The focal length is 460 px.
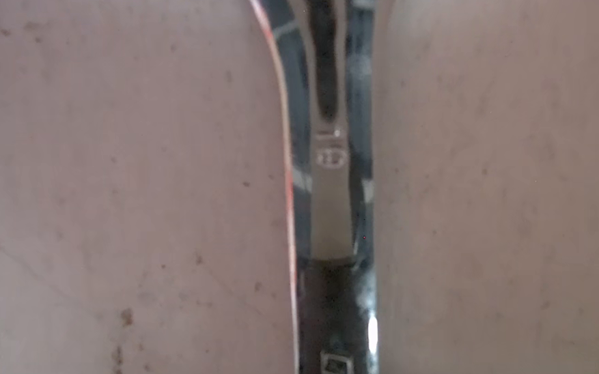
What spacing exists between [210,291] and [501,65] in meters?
0.064

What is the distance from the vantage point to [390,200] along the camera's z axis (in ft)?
0.266

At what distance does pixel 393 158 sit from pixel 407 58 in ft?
0.051

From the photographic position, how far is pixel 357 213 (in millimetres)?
77

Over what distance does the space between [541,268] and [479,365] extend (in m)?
0.022

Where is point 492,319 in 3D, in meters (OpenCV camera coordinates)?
(0.038, 0.024, 0.084)

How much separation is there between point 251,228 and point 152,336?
29 mm

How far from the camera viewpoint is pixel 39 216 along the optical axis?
0.086 m

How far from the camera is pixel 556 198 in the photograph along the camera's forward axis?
7.8 centimetres

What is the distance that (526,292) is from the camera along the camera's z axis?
83 mm

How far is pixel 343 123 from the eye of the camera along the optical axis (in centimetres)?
7.5

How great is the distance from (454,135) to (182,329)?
61 millimetres

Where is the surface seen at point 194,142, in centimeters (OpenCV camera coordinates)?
(-1.7, -0.7, 8.1)

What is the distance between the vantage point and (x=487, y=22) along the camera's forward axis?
0.239 feet

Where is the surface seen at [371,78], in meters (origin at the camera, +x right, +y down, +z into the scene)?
(0.012, -0.016, 0.074)

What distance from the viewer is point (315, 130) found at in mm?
75

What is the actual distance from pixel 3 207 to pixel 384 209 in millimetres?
68

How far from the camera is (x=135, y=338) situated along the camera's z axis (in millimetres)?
91
